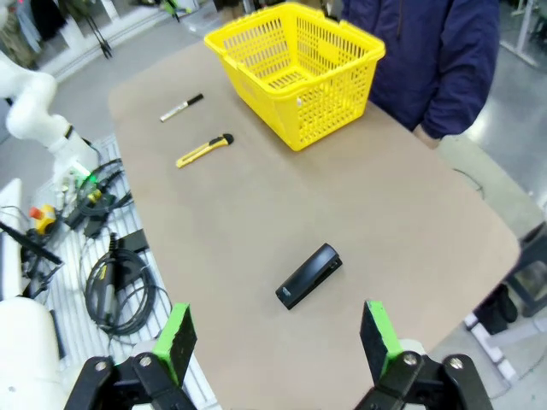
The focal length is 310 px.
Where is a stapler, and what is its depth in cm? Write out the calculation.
Position in the image: (309, 275)
Edge pixels: (281, 301), (336, 251)
Size in the image = √((336 - 281)² + (301 - 251)²) = 74 px
True size ≈ 11.3 cm
Distance = focal length × true size / size in the image = 310 × 11.3 / 74 = 47.3 cm
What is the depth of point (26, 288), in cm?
77.4
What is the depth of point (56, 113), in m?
2.855
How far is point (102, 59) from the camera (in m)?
3.292
